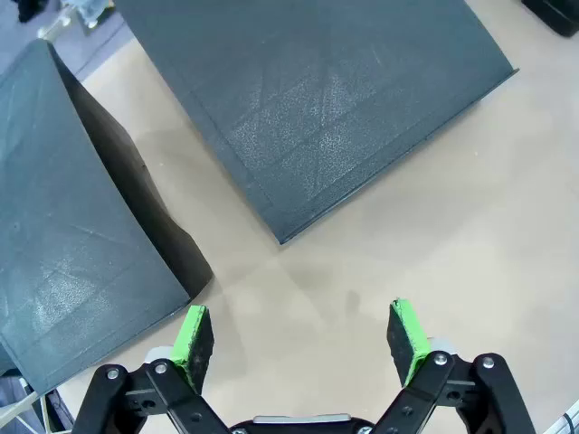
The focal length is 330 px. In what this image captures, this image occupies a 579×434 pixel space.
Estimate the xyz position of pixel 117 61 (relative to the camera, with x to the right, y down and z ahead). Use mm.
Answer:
(-194, -181, 304)

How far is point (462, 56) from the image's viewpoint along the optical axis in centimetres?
18.3

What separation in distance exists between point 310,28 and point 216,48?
6.1 centimetres

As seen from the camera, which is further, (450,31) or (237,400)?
(237,400)

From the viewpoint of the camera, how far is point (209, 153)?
271mm

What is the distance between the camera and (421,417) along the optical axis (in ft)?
0.233

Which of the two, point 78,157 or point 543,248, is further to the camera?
point 543,248

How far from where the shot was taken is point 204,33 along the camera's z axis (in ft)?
0.594

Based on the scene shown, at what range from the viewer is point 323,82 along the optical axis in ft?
0.611

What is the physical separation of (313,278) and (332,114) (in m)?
0.123

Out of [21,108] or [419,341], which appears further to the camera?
[21,108]

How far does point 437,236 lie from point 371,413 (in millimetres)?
153

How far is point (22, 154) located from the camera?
0.184 meters

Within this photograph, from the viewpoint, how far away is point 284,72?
18.5cm

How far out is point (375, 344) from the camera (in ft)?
0.769

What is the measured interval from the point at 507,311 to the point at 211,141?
0.259 meters

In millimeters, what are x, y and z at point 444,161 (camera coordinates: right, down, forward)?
(126, -48, 241)

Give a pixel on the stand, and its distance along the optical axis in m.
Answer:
(317, 108), 0.188 m
